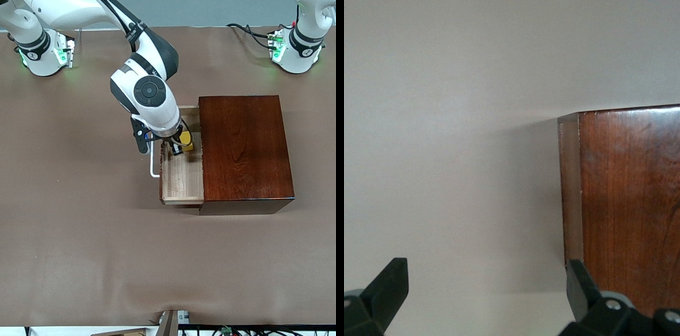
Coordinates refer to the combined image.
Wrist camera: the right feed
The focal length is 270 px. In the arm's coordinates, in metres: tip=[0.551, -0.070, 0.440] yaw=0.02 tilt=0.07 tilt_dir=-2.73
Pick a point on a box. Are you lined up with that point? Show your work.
Box: pixel (656, 210)
Spot straight below the gripper: (513, 175)
Error right in the image: about 0.213 m
Error up in the image: about -0.023 m
Image right, in the arm's axes = (cos(yaw), sin(yaw)) = (cos(0.02), sin(0.02)) = (1.000, 0.020)
Image up, in the arm's axes = (-sin(yaw), cos(yaw)) = (-0.020, 1.000)
Move = error right * image right + error up * image up = 0.213 * (1.000, 0.020) + (-0.023) * (-0.020, 1.000) = (0.213, -0.019) m
Target = tip + move = (0.551, -0.070) + (0.213, -0.019) = (0.764, -0.089) m
Distance to move = sqrt(0.213^2 + (-0.019)^2) = 0.214 m
Lined up (within 0.02 m)? 0.214 >= 0.02, so no
